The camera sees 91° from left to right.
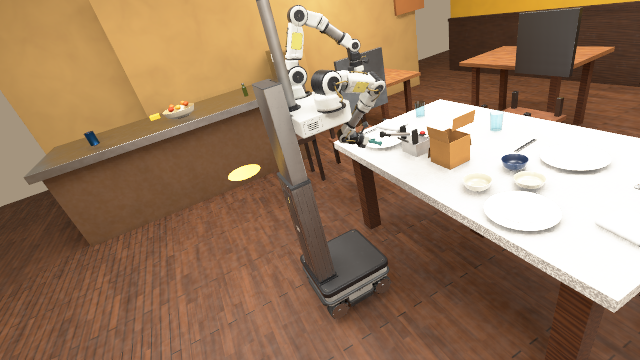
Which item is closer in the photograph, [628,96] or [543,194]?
[543,194]

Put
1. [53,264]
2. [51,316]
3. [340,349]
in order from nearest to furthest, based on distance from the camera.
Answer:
[340,349] < [51,316] < [53,264]

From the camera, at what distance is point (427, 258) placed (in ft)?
6.991

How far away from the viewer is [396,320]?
1.789 m

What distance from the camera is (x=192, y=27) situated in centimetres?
372.4

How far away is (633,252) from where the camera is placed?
0.987 m

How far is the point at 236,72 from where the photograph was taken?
13.485ft

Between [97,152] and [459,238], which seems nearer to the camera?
[459,238]

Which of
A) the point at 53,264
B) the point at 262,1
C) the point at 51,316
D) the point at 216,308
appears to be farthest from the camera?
the point at 53,264

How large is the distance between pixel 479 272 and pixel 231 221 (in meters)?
2.176

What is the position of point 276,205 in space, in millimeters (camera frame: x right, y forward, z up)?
(-435, 3152, -255)

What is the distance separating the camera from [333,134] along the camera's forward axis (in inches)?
119.04

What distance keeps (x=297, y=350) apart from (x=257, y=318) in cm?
37.6

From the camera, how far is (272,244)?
2.630 metres

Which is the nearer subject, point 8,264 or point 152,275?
point 152,275

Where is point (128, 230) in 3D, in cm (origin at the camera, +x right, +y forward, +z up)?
(-203.2, 334.4, -53.6)

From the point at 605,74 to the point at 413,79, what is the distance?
8.378 feet

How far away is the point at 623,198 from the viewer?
119.1 cm

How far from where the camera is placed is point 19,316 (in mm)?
2548

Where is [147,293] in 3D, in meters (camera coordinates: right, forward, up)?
(-1.340, 2.447, -0.882)

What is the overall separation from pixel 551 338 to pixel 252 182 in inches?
120.68

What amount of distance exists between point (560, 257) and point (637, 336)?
0.929 meters

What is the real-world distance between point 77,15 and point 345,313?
405.3 centimetres
